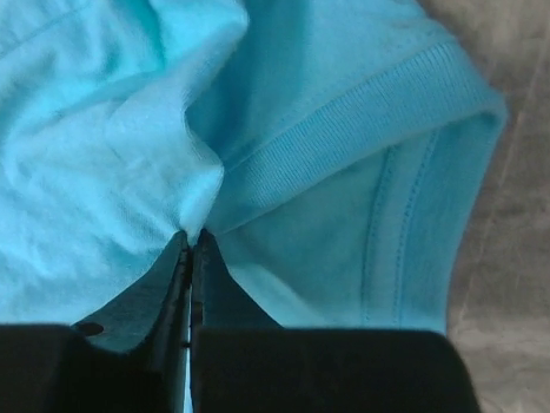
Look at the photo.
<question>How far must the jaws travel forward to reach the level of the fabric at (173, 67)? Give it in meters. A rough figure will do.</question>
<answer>~0.03m</answer>
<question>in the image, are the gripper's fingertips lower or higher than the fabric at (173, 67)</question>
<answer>lower</answer>
